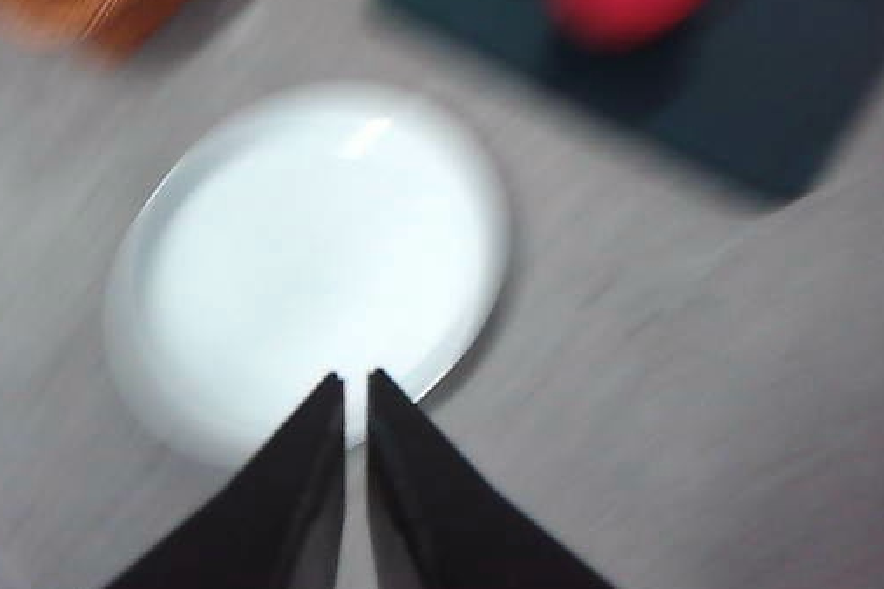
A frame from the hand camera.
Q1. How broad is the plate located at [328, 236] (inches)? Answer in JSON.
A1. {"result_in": 8.7}

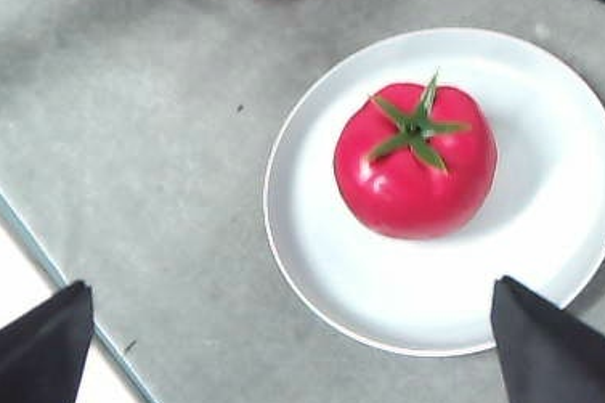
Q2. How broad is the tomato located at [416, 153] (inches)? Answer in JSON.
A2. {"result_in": 3.0}

